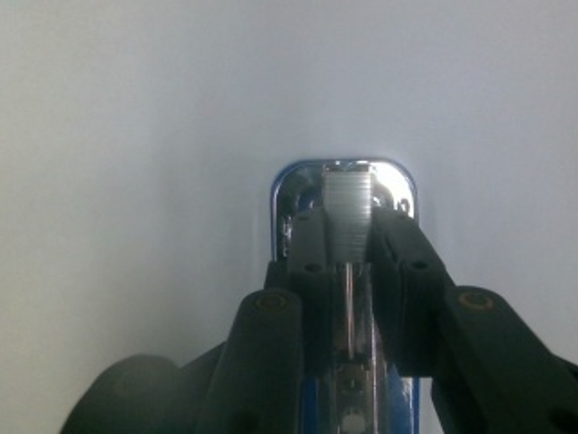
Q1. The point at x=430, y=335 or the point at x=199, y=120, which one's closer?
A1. The point at x=430, y=335

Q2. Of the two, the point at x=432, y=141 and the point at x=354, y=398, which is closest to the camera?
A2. The point at x=354, y=398

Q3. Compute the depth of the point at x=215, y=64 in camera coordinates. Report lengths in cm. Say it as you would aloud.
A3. Seventeen centimetres

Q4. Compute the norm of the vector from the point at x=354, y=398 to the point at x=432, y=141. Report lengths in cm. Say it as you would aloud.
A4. Ten centimetres

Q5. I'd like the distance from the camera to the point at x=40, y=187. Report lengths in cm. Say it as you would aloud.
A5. Seventeen centimetres

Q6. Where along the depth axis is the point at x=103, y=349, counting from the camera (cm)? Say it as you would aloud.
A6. Seventeen centimetres

